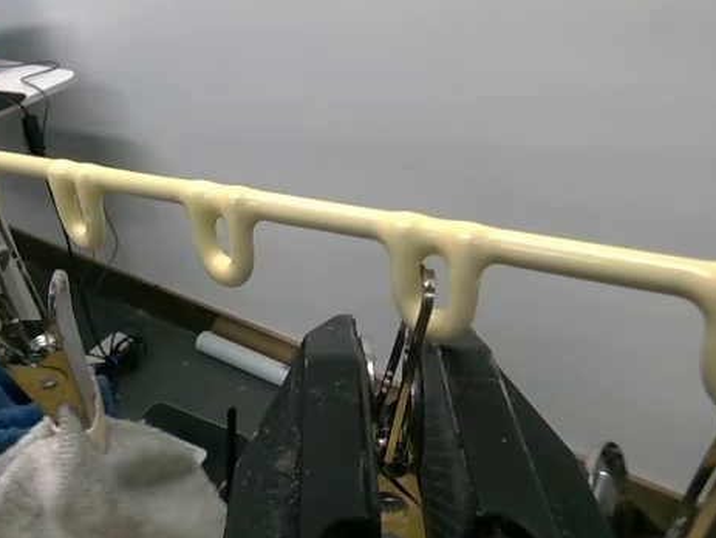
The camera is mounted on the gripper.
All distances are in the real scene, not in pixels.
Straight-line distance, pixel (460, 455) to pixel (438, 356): 20 mm.
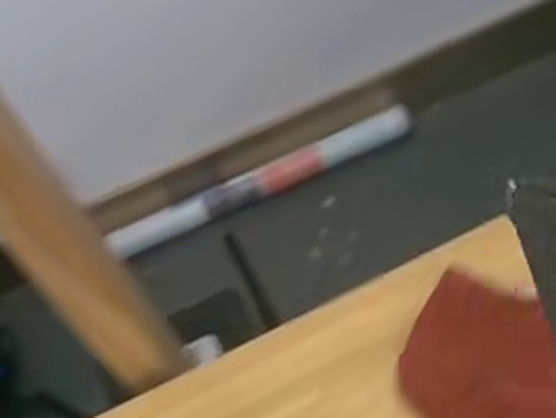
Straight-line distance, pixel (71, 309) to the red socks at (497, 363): 160 mm.
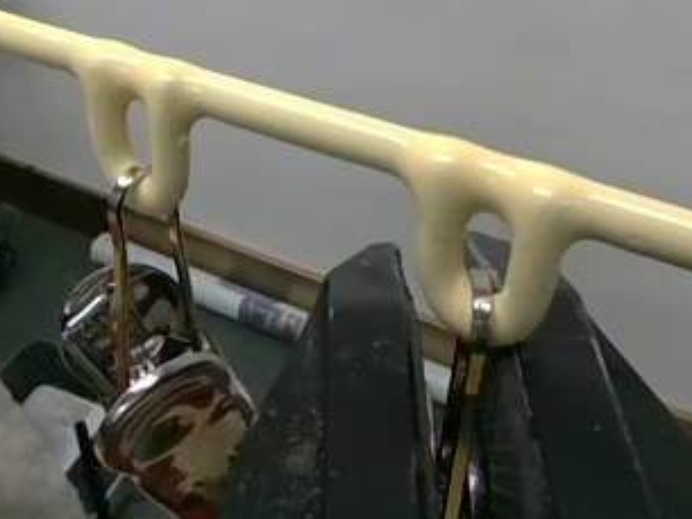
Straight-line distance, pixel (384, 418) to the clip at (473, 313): 16 mm.
